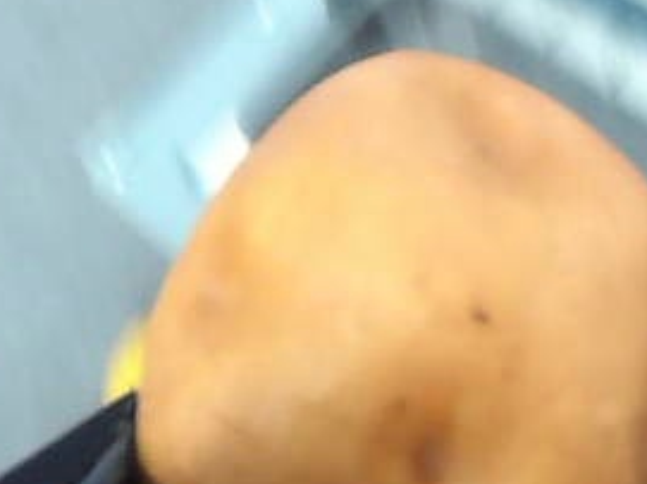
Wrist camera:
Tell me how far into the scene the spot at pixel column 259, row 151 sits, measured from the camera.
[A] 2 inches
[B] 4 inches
B
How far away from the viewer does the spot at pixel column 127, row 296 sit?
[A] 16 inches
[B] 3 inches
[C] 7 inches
A
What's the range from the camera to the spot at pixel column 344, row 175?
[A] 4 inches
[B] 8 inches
A
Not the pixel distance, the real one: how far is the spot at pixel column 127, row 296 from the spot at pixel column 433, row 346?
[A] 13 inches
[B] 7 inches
A
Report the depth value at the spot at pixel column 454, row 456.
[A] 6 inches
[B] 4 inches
B
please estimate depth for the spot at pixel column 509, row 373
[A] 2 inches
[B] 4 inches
B
